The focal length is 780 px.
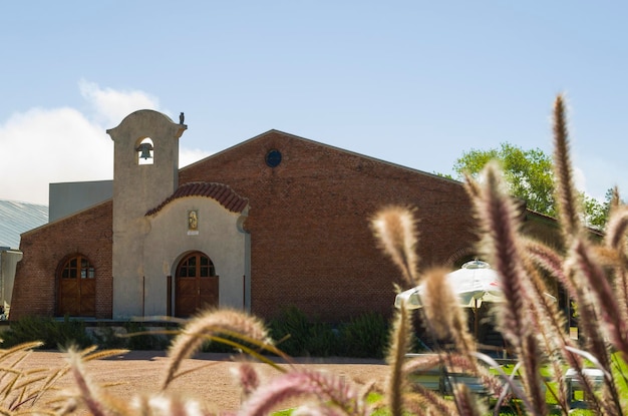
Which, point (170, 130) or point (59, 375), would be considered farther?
point (170, 130)

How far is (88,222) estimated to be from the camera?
2683 centimetres

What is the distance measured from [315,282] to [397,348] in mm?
23478

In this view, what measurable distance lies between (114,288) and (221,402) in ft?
50.1

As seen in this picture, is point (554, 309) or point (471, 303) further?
point (471, 303)

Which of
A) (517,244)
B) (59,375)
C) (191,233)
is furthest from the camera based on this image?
(191,233)

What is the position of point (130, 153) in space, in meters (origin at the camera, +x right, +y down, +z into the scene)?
(-6.05, -1.79, 25.67)

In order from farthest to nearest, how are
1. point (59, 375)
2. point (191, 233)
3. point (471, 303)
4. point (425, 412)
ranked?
point (191, 233) > point (471, 303) > point (59, 375) > point (425, 412)

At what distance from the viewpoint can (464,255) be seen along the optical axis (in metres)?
23.1

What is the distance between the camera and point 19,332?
2302 cm

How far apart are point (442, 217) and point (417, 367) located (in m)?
22.1

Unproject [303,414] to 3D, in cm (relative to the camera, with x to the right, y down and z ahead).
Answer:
(-2, 30, 113)

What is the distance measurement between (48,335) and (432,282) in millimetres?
23269

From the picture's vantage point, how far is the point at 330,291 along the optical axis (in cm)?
2436

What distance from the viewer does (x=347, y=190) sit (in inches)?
963

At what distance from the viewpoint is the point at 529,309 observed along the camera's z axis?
1439mm

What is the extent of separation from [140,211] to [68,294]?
14.0 feet

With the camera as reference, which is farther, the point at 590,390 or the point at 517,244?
the point at 590,390

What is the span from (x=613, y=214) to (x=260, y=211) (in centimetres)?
2388

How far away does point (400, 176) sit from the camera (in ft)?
78.7

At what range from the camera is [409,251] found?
1284 millimetres

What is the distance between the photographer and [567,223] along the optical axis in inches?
53.6

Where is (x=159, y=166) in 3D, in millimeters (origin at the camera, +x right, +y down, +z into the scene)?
(-5102, -1354, 25594)
